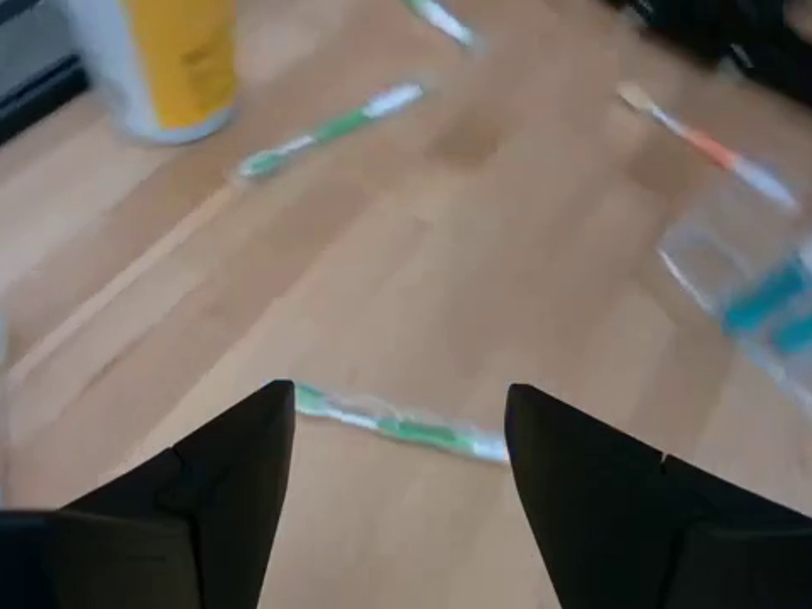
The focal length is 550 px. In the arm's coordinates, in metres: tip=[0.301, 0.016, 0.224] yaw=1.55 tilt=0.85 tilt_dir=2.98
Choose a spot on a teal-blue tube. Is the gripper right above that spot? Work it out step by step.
Teal-blue tube: at (763, 300)
Spot straight below the gripper: (304, 534)
Offset right in the picture ≈ 0.319 m
Offset up in the picture ≈ 0.155 m
Picture right, in the arm's axes = (cos(yaw), sin(yaw)) = (cos(1.55), sin(1.55)) = (0.021, 1.000)
Picture up, in the arm's axes = (-sin(yaw), cos(yaw)) = (-1.000, 0.021)
Move = offset right × picture right + offset up × picture up = 0.319 × (0.021, 1.000) + 0.155 × (-1.000, 0.021) = (-0.148, 0.322) m
New position = tip + move = (0.301, 0.016) + (-0.148, 0.322) = (0.153, 0.338) m
Distance to move = √((-0.148)² + 0.322²) = 0.354 m
Lined up (within 0.02 m)? 0.354 ≥ 0.02, so no
